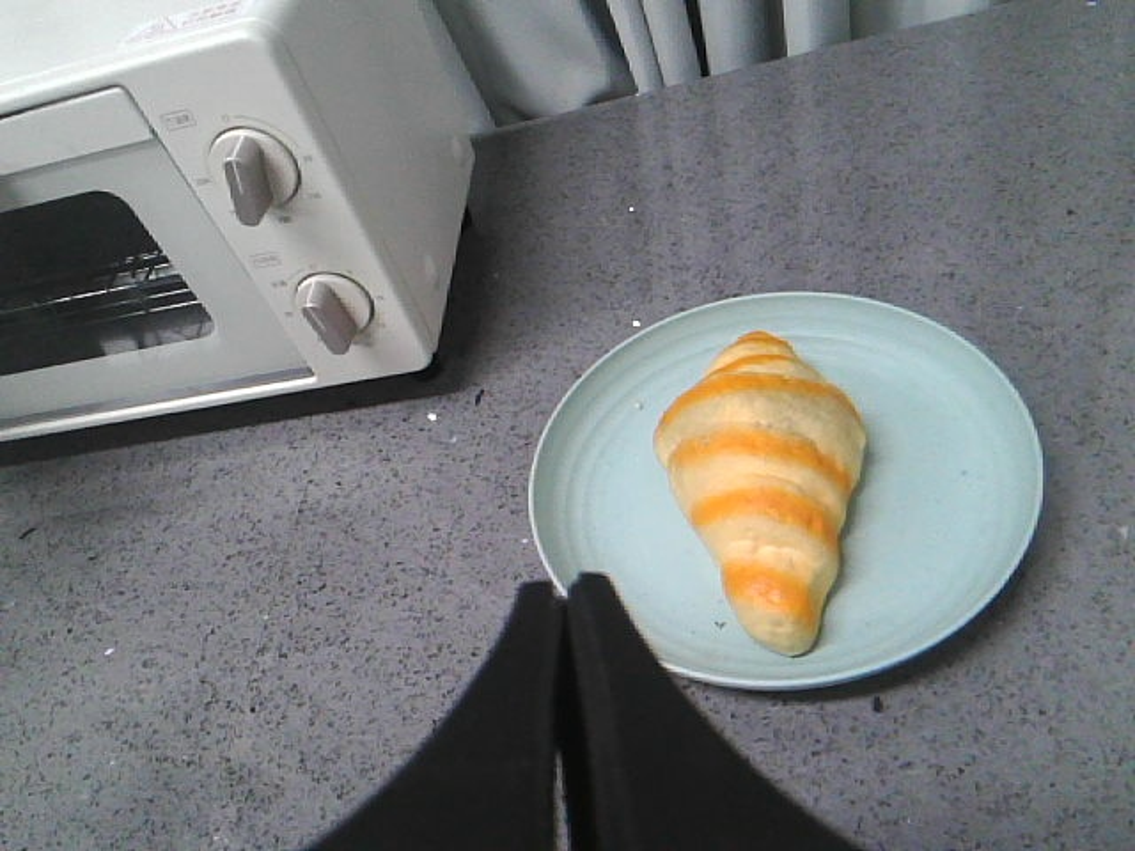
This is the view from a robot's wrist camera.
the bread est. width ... 7.5 centimetres.
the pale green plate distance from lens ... 33.1 centimetres.
